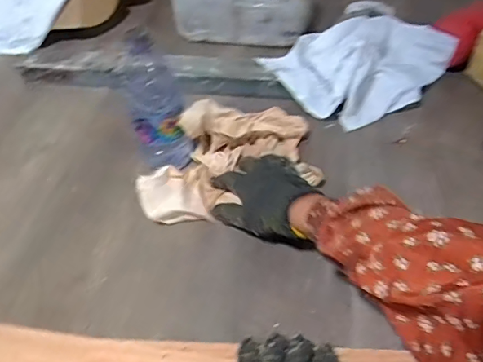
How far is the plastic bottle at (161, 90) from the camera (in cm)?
58.5
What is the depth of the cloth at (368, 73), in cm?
71.0
